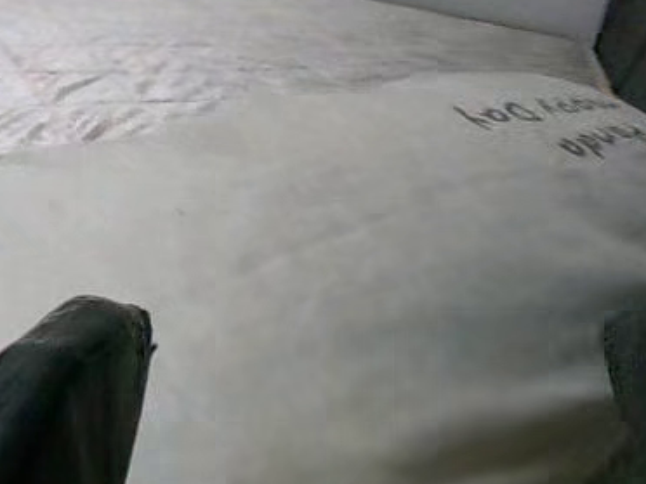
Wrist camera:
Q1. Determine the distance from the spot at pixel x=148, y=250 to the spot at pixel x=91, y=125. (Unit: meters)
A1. Approximately 0.496 meters.

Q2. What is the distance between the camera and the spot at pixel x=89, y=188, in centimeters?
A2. The camera is 29.9 centimeters from the spot at pixel x=89, y=188.

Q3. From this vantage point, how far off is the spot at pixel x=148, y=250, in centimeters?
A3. Approximately 26.1 centimeters.

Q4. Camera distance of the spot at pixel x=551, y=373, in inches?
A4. Its depth is about 10.9 inches.

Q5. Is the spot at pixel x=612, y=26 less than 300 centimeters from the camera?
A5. Yes

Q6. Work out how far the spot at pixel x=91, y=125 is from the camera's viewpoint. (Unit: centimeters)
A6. About 71.3 centimeters from the camera.

